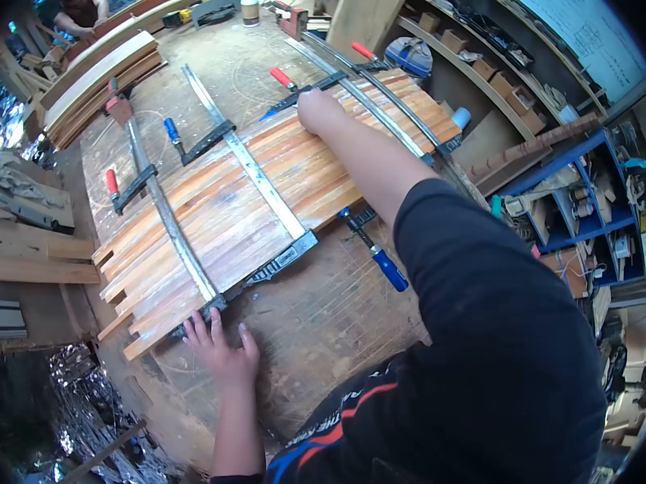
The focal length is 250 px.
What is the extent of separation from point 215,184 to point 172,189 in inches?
3.92

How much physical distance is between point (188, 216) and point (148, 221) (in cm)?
9.7

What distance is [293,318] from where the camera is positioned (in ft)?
1.648

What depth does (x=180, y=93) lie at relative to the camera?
612mm

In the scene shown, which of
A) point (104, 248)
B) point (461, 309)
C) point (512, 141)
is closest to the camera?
point (461, 309)

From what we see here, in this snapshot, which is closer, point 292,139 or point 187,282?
point 187,282

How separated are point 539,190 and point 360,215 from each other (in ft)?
4.380

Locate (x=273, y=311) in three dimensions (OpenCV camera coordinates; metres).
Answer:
(-0.103, 0.146, 0.501)

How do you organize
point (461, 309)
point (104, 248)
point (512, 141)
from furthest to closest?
point (512, 141)
point (104, 248)
point (461, 309)

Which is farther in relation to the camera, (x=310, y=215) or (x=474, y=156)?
(x=474, y=156)

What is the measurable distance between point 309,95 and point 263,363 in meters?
0.557

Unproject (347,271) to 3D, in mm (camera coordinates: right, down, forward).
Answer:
(53, 65, 538)

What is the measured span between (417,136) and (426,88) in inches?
64.30

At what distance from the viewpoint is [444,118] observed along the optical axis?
1.920 ft

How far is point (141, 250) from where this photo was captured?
0.404m

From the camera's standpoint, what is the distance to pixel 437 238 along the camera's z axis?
0.729 ft

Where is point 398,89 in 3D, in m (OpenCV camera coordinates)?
(0.218, -0.433, 0.588)

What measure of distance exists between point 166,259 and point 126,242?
11.6 centimetres

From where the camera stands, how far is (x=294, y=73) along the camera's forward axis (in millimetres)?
670

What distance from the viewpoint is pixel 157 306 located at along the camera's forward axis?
1.265 feet

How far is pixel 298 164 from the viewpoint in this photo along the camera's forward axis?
0.487 metres

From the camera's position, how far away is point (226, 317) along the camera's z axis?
0.483 m
